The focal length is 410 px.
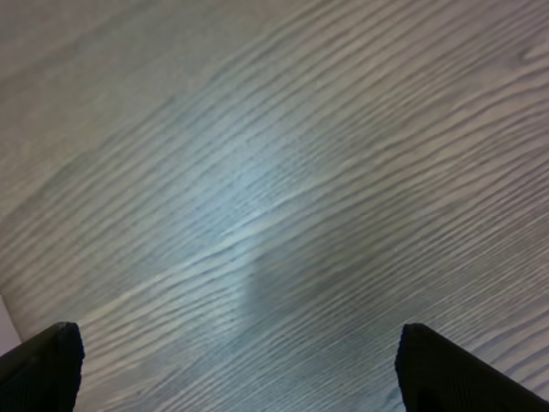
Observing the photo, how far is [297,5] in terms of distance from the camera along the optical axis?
1.089ft

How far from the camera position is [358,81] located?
1.079 feet

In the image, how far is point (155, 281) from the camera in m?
0.323

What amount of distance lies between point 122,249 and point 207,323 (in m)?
0.092

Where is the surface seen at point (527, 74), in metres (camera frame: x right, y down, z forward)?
(0.191, -0.100, 0.328)

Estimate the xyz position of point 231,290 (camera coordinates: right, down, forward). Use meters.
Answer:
(-0.035, 0.067, 0.322)

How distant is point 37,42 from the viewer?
1.093 ft

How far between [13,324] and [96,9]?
0.278 meters

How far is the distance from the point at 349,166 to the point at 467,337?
0.154 metres

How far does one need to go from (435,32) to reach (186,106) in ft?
0.674

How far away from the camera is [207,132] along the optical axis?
32.8cm

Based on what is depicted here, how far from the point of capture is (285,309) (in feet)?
1.052

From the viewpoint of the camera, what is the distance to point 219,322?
1.052ft

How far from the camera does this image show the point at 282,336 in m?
0.320

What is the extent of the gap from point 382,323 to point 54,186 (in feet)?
0.942

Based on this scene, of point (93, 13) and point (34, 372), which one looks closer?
point (34, 372)

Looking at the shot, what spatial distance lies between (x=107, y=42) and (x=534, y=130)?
0.348 m

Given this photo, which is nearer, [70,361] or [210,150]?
[70,361]

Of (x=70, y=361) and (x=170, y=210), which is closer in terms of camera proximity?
(x=70, y=361)

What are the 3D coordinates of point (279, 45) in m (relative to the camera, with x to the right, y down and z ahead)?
(0.003, -0.130, 0.331)

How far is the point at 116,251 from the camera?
12.76 inches
